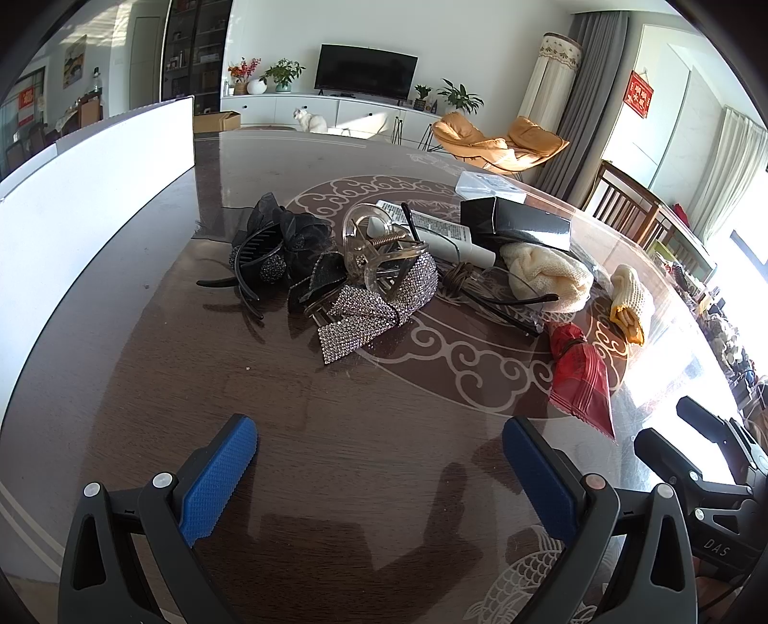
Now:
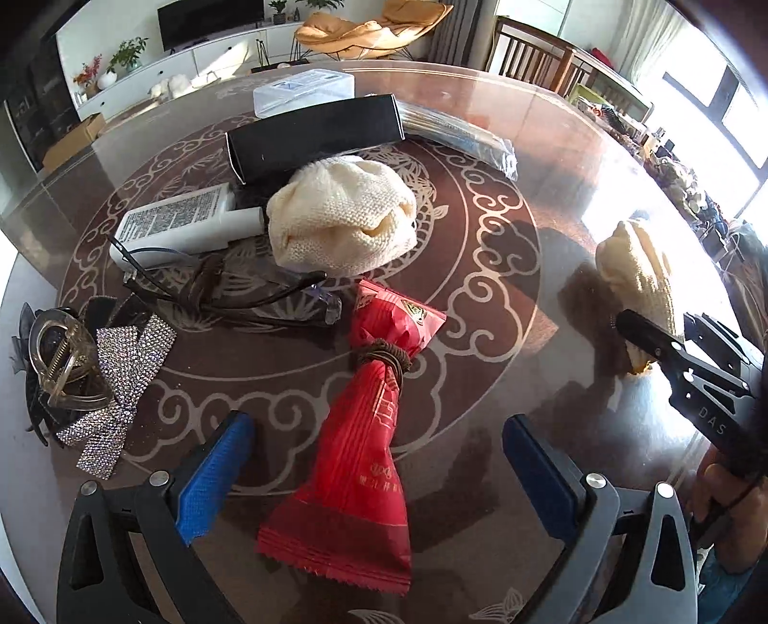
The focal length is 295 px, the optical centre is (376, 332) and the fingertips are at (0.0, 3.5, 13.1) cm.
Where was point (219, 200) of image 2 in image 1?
[466, 234]
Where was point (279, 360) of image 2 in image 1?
[501, 341]
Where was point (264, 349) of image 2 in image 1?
[496, 330]
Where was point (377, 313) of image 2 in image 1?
[574, 330]
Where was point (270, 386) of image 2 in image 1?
[500, 351]
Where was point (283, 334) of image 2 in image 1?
[503, 329]
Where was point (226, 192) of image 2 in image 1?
[468, 231]
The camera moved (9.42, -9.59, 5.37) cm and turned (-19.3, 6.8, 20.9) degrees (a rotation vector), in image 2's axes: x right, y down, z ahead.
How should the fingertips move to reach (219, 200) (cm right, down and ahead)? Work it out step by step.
Match in image 1: (466, 234)
Lens distortion: too large to triangulate
Depth: about 14.1 cm
Right of the camera: about -9.1 cm
Down from the camera: about -7.6 cm
From the fingertips = (right, down, depth) - fingertips = (-9.1, -7.6, 14.1) - (0.0, 3.5, 13.1) = (-9.1, -11.1, 1.0) cm
Between the fingers? no
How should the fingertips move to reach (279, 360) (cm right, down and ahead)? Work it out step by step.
Match in image 1: (501, 341)
Lens distortion: too large to triangulate
Depth: about 12.7 cm
Right of the camera = (x - centre x) * depth / focal length = (279 - 376) * 12.7 / 295 = -4.2 cm
Down from the camera = (y - centre y) * depth / focal length = (360 - 332) * 12.7 / 295 = 1.2 cm
From the fingertips = (right, down, depth) - fingertips = (-4.2, 1.2, 12.7) - (0.0, 3.5, 13.1) = (-4.2, -2.3, -0.4) cm
Between the fingers? no
